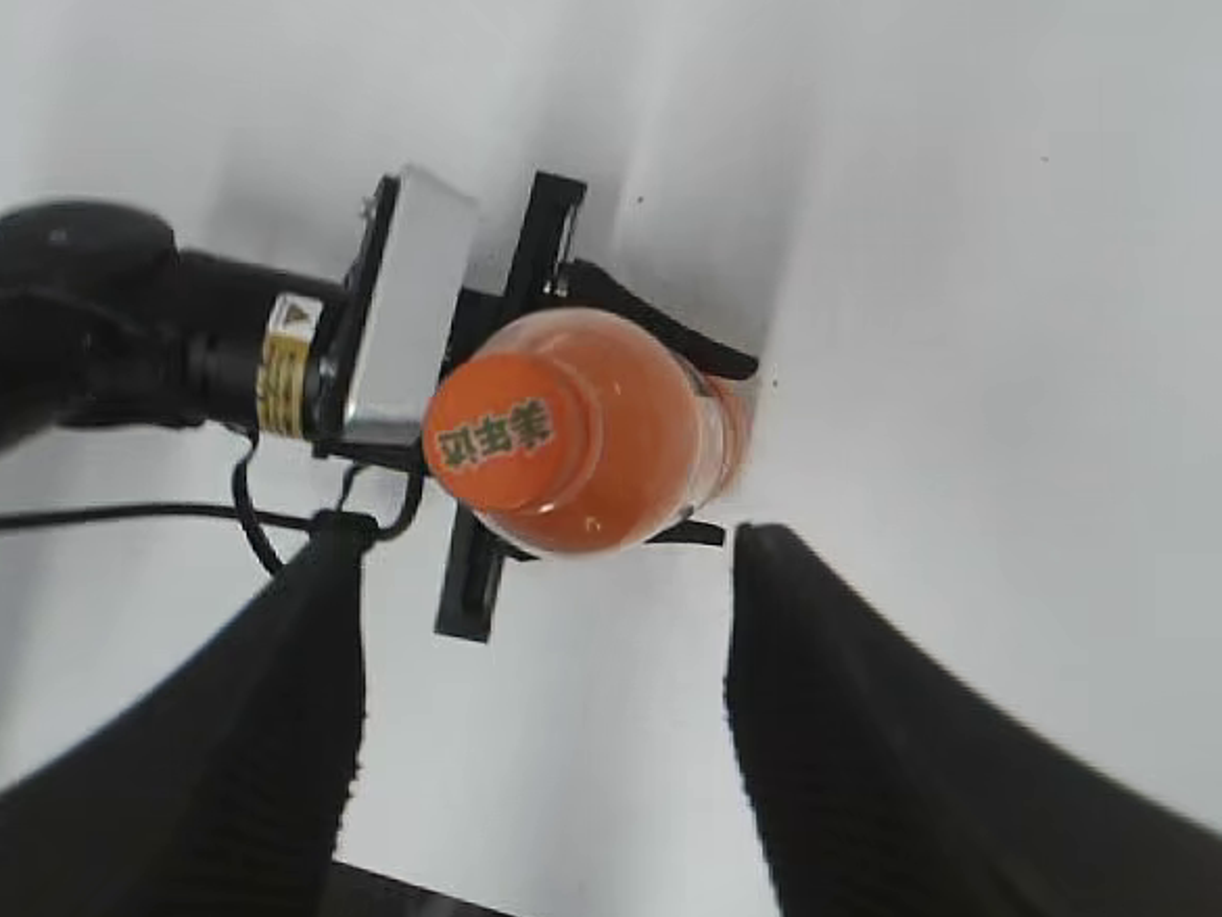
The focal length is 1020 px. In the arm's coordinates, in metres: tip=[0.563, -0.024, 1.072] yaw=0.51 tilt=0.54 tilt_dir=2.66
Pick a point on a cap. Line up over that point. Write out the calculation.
Cap: pixel (504, 437)
Going straight down, the gripper lands at: (772, 472)
Offset right in the image ≈ -0.027 m
Offset up in the image ≈ 0.019 m
Image right, in the arm's axes = (cos(yaw), sin(yaw)) = (cos(0.51), sin(0.51)) = (0.873, 0.488)
Image up, in the arm's axes = (-sin(yaw), cos(yaw)) = (-0.488, 0.873)
Move = offset right × image right + offset up × image up = -0.027 × (0.873, 0.488) + 0.019 × (-0.488, 0.873) = (-0.033, 0.003) m
Goal = tip + move = (0.563, -0.024) + (-0.033, 0.003) = (0.530, -0.021) m
Length of the move = √((-0.033)² + 0.003²) = 0.033 m
Lined up to begin with (within 0.02 m)? 0.033 ≥ 0.02, so no
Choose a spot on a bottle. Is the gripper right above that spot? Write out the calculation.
Bottle: pixel (669, 441)
Going straight down, the gripper lands at: (772, 472)
Offset right in the image ≈ -0.004 m
Offset up in the image ≈ 0.017 m
Image right, in the arm's axes = (cos(yaw), sin(yaw)) = (cos(0.51), sin(0.51)) = (0.873, 0.488)
Image up, in the arm's axes = (-sin(yaw), cos(yaw)) = (-0.488, 0.873)
Move = offset right × image right + offset up × image up = -0.004 × (0.873, 0.488) + 0.017 × (-0.488, 0.873) = (-0.012, 0.013) m
Goal = tip + move = (0.563, -0.024) + (-0.012, 0.013) = (0.551, -0.011) m
Length of the move = √((-0.012)² + 0.013²) = 0.018 m
Lined up (within 0.02 m)? 0.018 < 0.02, so yes
